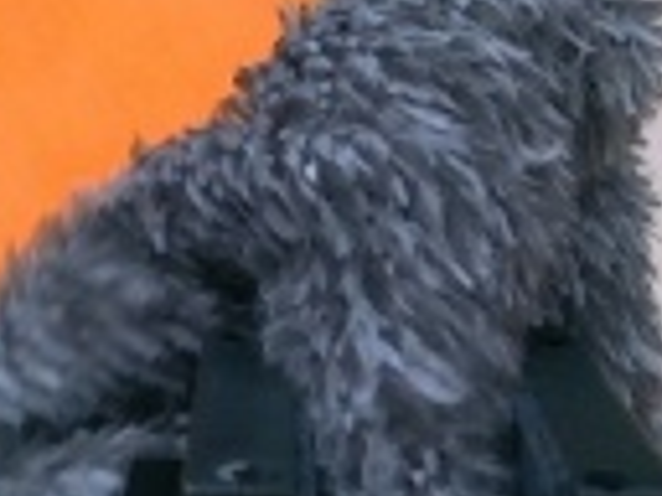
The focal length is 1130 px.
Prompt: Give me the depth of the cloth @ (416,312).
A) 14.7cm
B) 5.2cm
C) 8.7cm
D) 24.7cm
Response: C

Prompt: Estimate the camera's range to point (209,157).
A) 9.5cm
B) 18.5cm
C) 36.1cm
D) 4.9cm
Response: A

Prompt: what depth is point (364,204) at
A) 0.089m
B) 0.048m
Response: A

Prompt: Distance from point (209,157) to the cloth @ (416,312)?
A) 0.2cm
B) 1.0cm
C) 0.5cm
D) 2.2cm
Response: D

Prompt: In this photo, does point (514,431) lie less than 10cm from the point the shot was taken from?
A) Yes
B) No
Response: A

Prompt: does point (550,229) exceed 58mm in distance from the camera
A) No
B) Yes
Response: B

